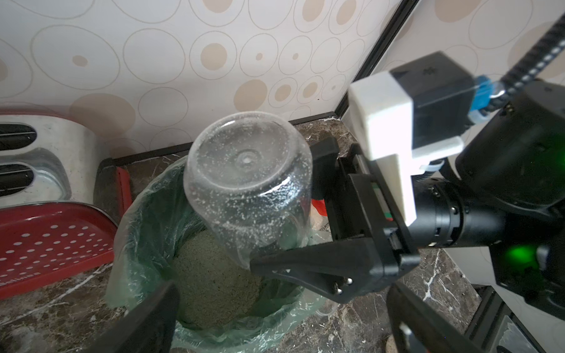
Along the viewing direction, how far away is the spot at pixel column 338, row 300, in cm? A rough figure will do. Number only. 16
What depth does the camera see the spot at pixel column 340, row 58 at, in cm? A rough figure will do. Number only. 66
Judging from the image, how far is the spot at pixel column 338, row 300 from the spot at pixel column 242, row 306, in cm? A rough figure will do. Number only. 32
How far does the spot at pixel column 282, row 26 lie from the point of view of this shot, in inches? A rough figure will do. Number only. 19
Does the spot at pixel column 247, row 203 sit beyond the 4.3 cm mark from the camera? yes
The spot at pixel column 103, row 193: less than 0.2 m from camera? no
